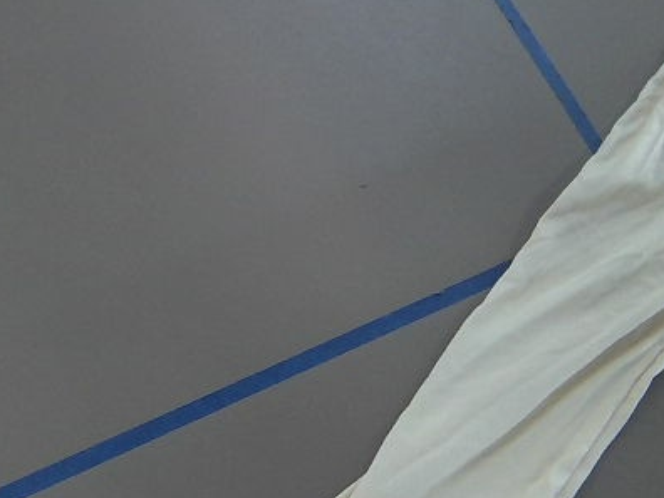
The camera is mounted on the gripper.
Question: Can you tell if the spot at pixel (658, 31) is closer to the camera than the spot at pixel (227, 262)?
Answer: no

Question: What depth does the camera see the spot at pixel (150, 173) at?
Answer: 44.7 cm

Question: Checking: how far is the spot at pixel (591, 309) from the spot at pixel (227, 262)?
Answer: 20.2 cm

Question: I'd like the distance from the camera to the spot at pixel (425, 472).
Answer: 40.2 cm

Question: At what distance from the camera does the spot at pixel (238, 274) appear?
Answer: 43.4 cm

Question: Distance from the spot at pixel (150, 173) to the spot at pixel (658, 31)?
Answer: 33.8 cm

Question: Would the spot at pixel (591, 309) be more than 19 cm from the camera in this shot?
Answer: yes

